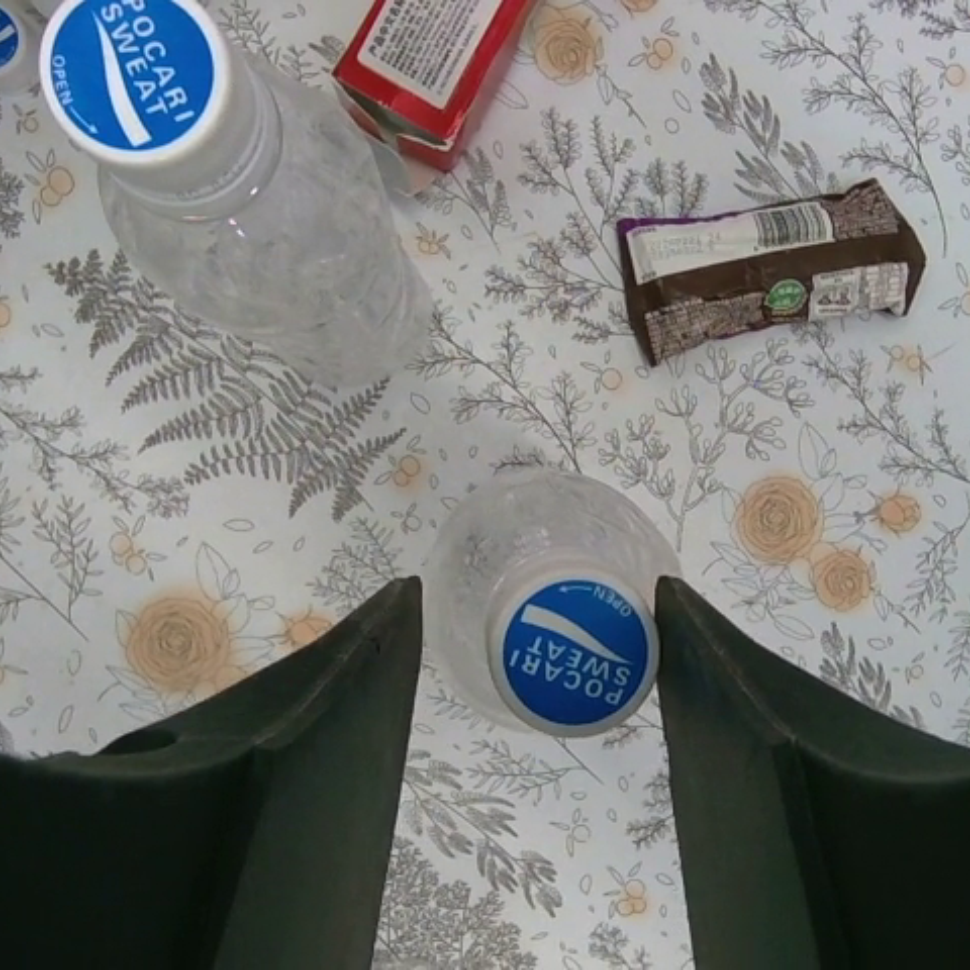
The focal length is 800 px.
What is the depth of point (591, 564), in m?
0.128
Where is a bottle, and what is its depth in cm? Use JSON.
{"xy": [241, 186], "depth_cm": 14.1}
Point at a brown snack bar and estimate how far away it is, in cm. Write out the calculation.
Location: (823, 257)
Endpoints: (627, 293), (920, 246)
Apparent span = √((920 - 627)² + (293 - 246)²) = 297 px
True span ≈ 12.4 cm
Depth = focal length × true span / apparent span = 800 × 12.4 / 297 = 33.4 cm
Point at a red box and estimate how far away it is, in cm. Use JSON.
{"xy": [425, 65], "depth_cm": 28.9}
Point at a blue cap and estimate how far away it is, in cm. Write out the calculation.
Location: (572, 637)
Endpoints: (490, 652), (657, 652)
Apparent span = 657 - 490 = 167 px
True span ≈ 2.7 cm
Depth = focal length × true span / apparent span = 800 × 2.7 / 167 = 12.9 cm
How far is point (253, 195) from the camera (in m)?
0.145
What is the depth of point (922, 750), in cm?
7.1
